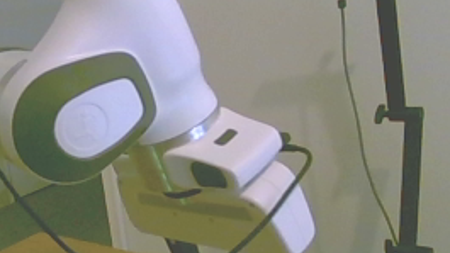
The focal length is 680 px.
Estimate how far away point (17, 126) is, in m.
0.469
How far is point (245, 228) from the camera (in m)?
0.557
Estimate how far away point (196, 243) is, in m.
0.659
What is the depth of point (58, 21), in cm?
50.2
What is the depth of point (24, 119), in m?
0.467
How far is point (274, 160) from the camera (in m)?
0.537
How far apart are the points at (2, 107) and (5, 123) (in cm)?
1.3
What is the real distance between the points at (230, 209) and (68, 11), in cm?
20.7
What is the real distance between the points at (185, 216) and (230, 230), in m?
0.050
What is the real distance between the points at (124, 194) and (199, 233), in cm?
9.1
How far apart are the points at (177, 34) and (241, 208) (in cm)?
14.9
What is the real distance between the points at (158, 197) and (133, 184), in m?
0.029
